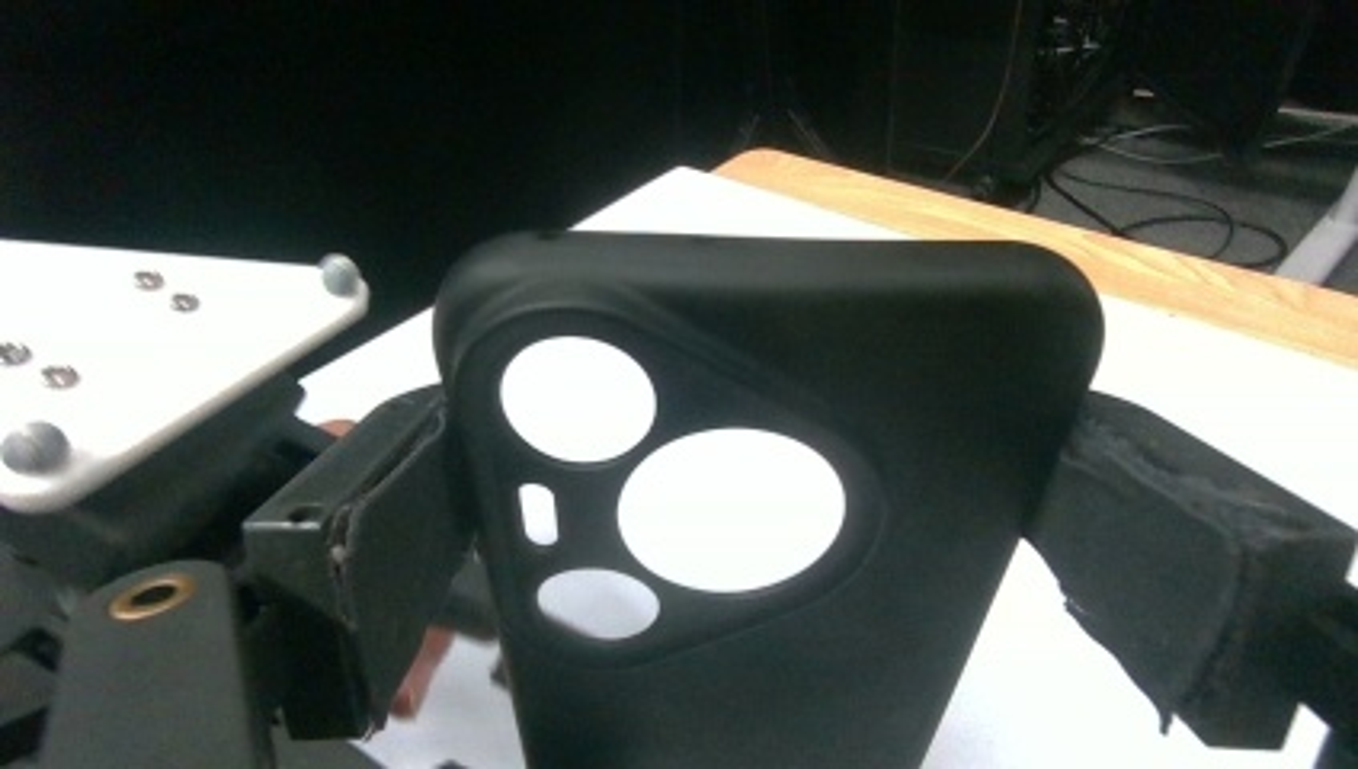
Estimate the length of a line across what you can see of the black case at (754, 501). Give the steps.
True size ≈ 7.1 cm
Edge pixels: (478, 501), (1036, 501)
Size in pixels = 1036 - 478 = 558 px
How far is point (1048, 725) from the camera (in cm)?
24.0
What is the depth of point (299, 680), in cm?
7.0
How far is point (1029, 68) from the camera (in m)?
1.381
